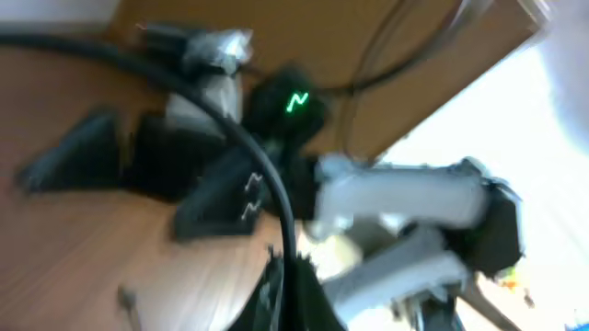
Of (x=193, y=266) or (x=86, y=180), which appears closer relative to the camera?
(x=86, y=180)

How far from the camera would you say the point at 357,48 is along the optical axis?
0.720m

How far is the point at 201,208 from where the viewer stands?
6.08 inches

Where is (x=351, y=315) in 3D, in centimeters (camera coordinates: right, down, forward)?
(8.1, 21.6, 42.9)

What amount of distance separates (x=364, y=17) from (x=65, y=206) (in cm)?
69.0

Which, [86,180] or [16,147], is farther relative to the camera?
[16,147]

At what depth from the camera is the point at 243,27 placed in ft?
2.425

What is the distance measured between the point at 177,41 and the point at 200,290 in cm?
43.8

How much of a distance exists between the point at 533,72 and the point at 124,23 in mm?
1574

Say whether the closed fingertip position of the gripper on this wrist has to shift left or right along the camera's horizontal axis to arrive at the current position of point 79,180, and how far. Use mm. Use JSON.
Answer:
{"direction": "left", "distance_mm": 142}

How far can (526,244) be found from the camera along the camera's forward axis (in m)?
0.323

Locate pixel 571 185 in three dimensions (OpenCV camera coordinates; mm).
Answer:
(1421, 99, 1518)

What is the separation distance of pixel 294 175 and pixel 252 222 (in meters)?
0.114

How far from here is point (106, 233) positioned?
45.6 centimetres

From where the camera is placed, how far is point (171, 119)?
22.7 cm

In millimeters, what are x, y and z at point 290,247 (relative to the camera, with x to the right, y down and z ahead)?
(-2, 26, 94)

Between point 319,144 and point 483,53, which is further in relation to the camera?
point 319,144

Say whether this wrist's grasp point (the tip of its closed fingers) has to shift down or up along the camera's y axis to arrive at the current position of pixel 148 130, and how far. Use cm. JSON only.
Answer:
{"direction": "up", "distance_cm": 6.2}

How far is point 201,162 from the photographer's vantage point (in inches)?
8.86

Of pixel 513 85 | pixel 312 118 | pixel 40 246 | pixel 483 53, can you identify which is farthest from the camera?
pixel 513 85

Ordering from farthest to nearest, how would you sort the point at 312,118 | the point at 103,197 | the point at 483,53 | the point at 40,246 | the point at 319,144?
the point at 319,144 > the point at 483,53 > the point at 103,197 > the point at 40,246 > the point at 312,118

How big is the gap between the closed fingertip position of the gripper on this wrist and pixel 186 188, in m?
0.157

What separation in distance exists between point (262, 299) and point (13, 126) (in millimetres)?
598

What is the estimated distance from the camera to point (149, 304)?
43.2 centimetres

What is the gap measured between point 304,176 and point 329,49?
520 millimetres

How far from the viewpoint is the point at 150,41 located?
0.197 m

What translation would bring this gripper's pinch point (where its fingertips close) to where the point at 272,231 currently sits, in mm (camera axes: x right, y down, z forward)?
(-56, 132, 664)
